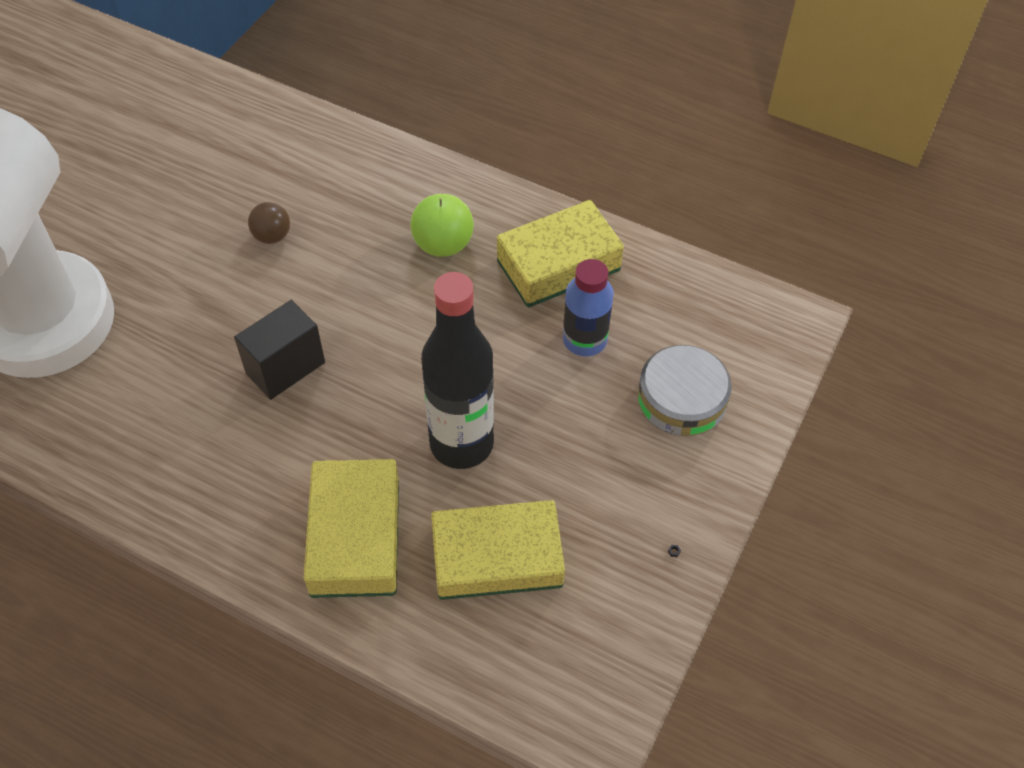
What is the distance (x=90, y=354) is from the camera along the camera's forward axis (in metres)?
1.14

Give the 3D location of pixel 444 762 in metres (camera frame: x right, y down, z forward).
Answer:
(-0.097, 0.544, 1.697)

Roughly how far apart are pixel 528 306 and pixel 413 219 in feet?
0.48

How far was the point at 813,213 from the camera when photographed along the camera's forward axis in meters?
2.28

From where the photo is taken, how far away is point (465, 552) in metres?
1.00

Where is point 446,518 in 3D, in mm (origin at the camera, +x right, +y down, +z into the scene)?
(-56, 116, 1018)

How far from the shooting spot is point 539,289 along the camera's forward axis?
1.17 metres

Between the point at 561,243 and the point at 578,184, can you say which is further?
the point at 578,184

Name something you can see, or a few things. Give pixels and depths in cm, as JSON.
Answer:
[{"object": "bottle", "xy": [458, 378], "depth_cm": 96.2}, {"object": "block", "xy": [280, 349], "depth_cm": 107.8}]

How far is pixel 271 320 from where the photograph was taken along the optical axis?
1.09m

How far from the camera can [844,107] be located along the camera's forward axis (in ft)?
7.61

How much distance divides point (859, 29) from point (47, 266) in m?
1.62

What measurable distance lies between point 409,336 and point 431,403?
6.75 inches

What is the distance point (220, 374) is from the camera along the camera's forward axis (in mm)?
1137

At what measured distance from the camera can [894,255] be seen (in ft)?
7.30

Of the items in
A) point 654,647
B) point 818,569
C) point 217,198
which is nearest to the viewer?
point 654,647

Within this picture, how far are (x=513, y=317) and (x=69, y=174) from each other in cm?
51.6

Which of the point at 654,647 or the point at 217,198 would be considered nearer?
the point at 654,647
